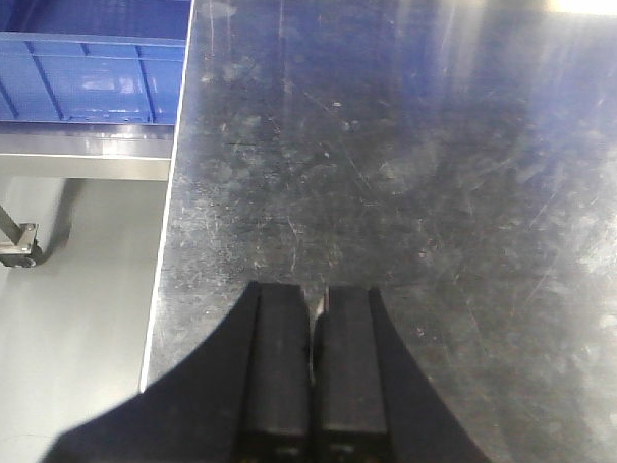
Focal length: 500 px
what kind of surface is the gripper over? It's over a scuffed, shiny metal tabletop.
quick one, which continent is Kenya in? Kenya is in Africa.
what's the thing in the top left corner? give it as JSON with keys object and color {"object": "crate", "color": "blue"}
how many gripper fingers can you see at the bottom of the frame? There are two gripper fingers in view.
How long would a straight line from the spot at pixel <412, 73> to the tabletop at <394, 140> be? about 6.2 centimetres
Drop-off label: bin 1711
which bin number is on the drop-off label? bin 1711
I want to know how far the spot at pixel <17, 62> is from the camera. about 66.0 centimetres
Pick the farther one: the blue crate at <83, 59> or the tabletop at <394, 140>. the blue crate
